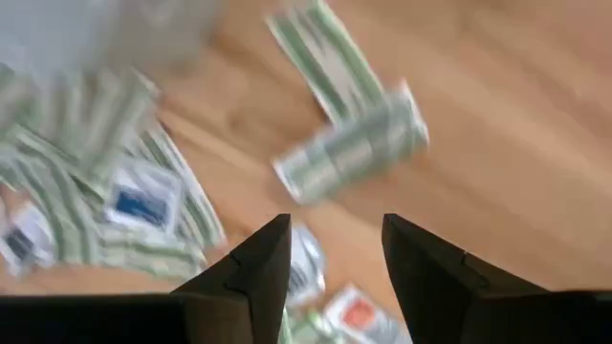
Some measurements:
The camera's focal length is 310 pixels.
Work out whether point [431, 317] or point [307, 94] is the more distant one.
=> point [307, 94]
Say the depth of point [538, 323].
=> 4.2 centimeters
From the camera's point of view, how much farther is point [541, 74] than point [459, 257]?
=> 8.9 centimeters
